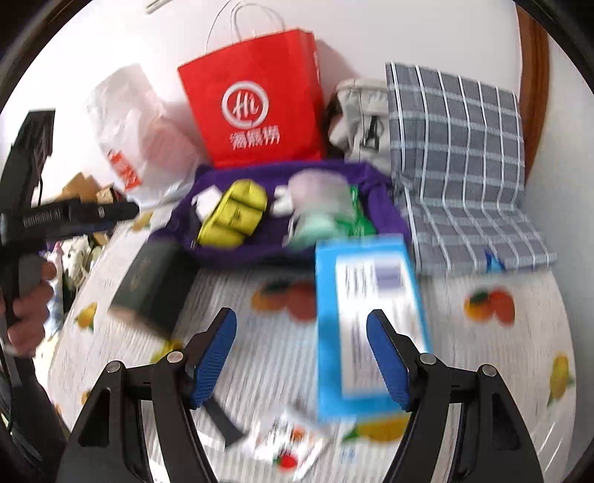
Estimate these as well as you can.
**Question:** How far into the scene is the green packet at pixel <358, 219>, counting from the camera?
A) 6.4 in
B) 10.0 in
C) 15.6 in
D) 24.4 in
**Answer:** B) 10.0 in

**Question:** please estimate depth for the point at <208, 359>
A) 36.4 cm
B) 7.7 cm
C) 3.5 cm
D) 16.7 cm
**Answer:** B) 7.7 cm

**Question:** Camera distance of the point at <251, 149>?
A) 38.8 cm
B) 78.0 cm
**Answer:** A) 38.8 cm

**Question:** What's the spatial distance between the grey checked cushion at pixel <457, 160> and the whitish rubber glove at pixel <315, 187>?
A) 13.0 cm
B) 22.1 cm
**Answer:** B) 22.1 cm

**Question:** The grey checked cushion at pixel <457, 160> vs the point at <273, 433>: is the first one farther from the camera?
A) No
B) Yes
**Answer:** B) Yes

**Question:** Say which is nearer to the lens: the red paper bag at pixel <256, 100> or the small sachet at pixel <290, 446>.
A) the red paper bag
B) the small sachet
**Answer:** B) the small sachet

